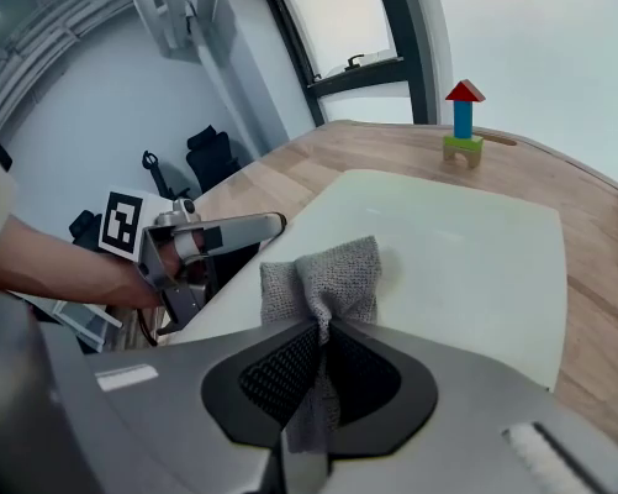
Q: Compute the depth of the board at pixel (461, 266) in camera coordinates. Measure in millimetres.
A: 95
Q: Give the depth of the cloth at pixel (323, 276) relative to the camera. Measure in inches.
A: 4.3
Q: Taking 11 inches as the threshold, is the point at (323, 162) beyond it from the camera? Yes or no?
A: yes
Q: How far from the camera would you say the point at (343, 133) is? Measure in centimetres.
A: 54.3
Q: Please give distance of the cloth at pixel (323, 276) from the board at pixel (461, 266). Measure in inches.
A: 3.4
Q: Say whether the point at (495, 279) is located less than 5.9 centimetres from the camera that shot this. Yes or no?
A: no
